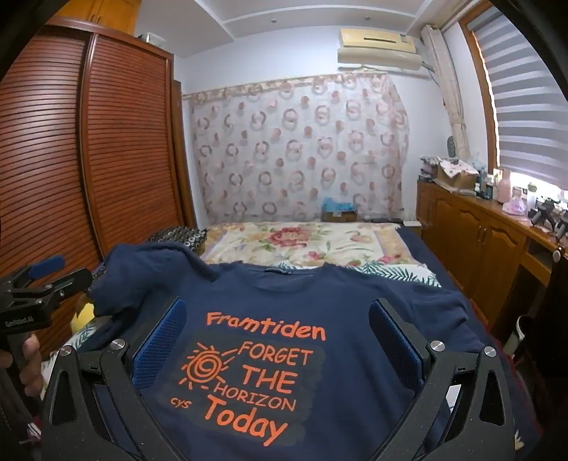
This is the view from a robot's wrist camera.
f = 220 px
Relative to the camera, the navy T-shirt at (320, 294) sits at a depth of 36.3 cm.
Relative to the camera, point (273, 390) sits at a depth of 20.3 cm.
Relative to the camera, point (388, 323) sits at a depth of 8.6 cm.
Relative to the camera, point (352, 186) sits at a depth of 205.3 cm.
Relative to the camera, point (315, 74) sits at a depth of 171.9 cm.
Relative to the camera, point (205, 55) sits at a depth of 179.0 cm.
